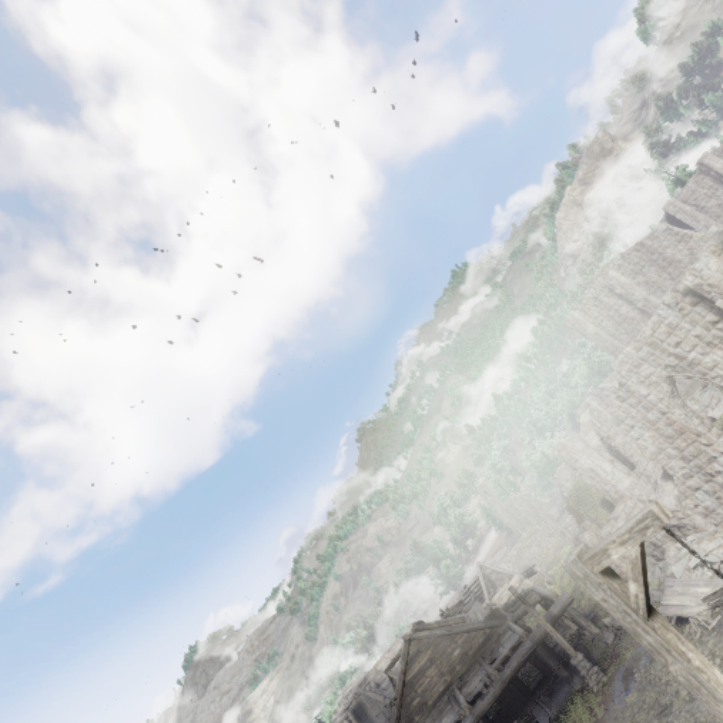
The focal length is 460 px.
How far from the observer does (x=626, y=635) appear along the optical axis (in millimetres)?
20691

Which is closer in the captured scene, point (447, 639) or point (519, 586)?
point (447, 639)

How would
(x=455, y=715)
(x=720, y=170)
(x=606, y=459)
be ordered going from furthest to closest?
(x=720, y=170)
(x=606, y=459)
(x=455, y=715)

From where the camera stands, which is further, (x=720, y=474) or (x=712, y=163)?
(x=712, y=163)

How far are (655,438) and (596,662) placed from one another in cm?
1037

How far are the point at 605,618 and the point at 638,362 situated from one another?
13502mm

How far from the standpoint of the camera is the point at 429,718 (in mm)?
23522

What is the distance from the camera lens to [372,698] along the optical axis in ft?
170

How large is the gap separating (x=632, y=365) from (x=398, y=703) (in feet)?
66.0

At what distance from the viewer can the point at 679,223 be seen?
39216 mm

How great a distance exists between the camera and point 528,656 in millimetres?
22202

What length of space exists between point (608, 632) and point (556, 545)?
38.5m

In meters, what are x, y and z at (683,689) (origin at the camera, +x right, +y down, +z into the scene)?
(10.03, 10.04, 14.32)

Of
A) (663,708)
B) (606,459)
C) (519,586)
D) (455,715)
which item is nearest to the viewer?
(663,708)

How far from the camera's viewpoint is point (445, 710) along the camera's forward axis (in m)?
23.1

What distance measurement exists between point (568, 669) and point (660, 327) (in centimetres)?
1736

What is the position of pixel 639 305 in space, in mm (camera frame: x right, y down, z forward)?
(22635, -4650, 35366)

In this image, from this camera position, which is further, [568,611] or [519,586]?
[519,586]

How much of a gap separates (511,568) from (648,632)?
81.3 meters

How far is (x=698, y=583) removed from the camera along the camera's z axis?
16.8 meters

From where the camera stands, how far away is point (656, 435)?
19.2 meters

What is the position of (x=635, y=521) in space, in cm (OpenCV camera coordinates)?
(288, 164, 473)

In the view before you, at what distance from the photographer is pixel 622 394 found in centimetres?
1964
